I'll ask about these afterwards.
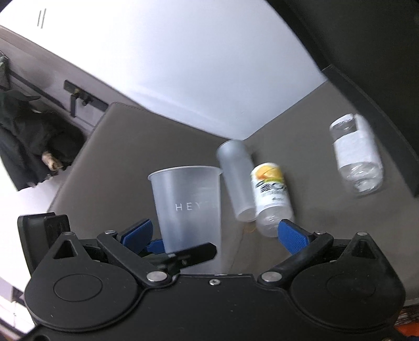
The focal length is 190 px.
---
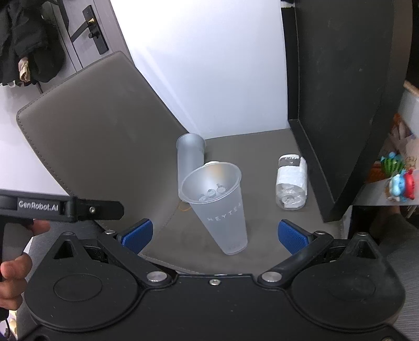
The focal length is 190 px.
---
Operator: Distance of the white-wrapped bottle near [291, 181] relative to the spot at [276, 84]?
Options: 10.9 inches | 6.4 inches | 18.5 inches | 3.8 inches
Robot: 10.9 inches
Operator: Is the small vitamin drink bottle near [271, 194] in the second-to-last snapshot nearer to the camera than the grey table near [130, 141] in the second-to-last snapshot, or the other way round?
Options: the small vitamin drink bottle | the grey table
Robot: the small vitamin drink bottle
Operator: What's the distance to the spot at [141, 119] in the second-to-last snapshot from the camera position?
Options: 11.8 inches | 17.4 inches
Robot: 17.4 inches
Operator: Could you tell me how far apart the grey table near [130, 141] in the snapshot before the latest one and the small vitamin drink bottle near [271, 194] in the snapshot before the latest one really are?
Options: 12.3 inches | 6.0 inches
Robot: 12.3 inches
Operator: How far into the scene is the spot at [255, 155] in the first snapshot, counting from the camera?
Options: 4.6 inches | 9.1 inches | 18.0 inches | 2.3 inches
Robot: 18.0 inches
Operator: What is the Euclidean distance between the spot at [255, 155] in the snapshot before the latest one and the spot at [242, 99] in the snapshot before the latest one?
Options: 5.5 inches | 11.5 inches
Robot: 5.5 inches
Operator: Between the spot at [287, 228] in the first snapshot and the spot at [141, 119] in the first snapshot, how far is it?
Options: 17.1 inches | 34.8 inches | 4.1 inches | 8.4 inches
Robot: 17.1 inches
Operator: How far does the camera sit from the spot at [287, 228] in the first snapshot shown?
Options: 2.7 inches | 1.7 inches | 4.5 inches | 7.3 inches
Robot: 4.5 inches
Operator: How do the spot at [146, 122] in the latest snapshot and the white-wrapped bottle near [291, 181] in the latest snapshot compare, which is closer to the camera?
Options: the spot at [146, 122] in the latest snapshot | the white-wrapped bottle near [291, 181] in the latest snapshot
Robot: the white-wrapped bottle near [291, 181] in the latest snapshot
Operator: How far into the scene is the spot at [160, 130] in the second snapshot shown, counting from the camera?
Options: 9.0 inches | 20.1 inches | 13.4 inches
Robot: 20.1 inches
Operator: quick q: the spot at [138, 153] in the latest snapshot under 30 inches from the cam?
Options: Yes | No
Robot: Yes
